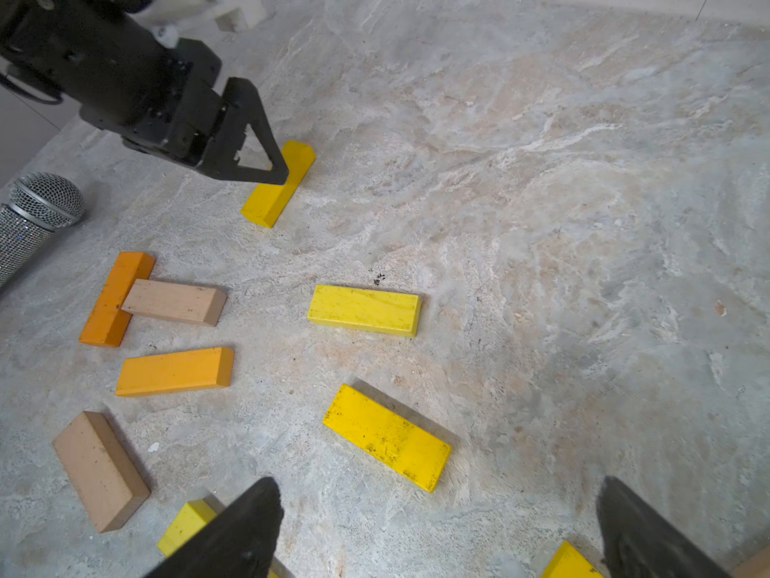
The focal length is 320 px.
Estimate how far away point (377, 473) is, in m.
0.233
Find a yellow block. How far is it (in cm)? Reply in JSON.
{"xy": [381, 311], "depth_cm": 26.1}
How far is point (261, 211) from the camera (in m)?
0.317
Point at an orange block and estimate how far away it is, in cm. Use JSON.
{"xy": [106, 326], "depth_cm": 30.0}
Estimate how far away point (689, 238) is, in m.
0.259
